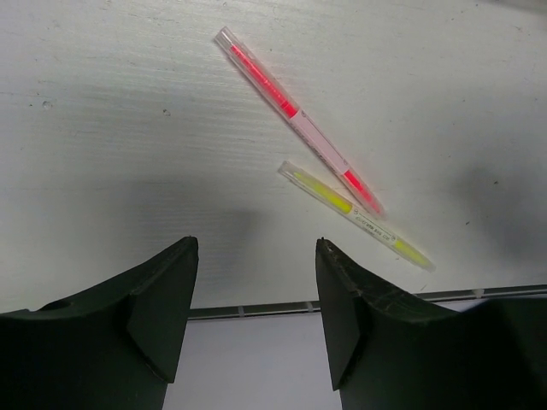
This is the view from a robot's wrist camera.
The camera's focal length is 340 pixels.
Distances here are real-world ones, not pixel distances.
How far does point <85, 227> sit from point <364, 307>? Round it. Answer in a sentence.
Point <85, 227> lies at a distance from point <364, 307> of about 17 centimeters.

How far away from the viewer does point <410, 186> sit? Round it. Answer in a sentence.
Seen from the camera, point <410, 186> lies at a depth of 23 centimeters.

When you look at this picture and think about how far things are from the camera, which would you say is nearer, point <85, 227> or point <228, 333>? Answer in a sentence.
Between point <228, 333> and point <85, 227>, the nearer to the camera turns out to be point <85, 227>.

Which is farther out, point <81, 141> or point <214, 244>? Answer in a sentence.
Between point <81, 141> and point <214, 244>, the one lying at greater depth is point <214, 244>.

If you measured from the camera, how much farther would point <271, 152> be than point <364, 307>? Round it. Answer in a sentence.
The depth of point <271, 152> exceeds that of point <364, 307> by 12 centimeters.

